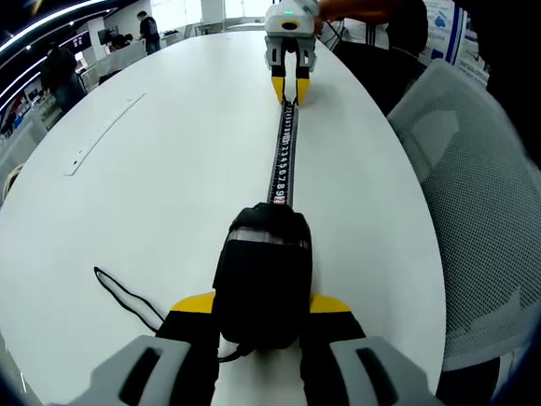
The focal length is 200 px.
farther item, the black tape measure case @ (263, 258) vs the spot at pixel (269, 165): the spot at pixel (269, 165)
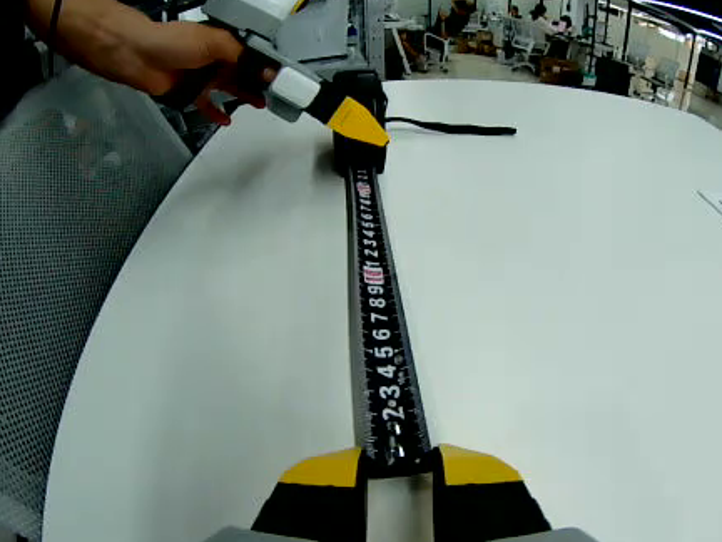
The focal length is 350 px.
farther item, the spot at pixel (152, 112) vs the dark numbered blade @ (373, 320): the spot at pixel (152, 112)
